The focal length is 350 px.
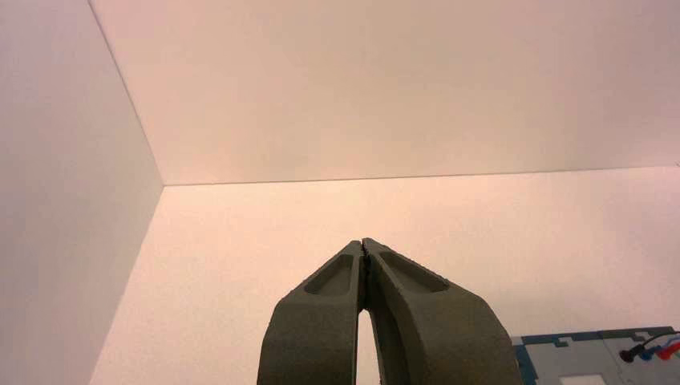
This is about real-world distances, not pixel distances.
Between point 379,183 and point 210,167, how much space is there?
0.327 metres

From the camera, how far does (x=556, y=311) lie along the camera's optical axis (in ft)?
1.728

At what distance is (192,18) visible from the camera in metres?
0.477

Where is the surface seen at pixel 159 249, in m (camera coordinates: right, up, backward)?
(-0.298, -0.091, -0.575)

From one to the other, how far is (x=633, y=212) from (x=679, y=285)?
160 millimetres

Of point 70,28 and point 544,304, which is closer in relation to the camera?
point 70,28

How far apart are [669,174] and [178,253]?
1013 mm

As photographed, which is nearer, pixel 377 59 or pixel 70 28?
pixel 70 28

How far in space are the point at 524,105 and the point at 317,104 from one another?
0.377 meters

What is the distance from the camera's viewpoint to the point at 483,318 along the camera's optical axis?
0.243 ft

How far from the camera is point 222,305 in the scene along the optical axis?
0.514 metres

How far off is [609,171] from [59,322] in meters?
0.997

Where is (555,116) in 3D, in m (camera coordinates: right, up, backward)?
(0.408, 0.149, -0.651)

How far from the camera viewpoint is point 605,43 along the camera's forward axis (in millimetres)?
559

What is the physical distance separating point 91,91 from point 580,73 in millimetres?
763

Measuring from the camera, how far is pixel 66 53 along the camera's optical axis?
41.6 centimetres

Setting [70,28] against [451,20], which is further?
[451,20]

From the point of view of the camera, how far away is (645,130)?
0.697 meters

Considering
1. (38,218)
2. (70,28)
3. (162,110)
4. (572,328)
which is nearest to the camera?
(38,218)

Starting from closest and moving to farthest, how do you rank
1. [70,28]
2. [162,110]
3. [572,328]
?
1. [70,28]
2. [572,328]
3. [162,110]

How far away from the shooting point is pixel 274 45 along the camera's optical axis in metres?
0.510

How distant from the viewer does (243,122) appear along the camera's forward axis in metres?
0.594

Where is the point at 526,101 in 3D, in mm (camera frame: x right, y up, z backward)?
(336, 169, -620)
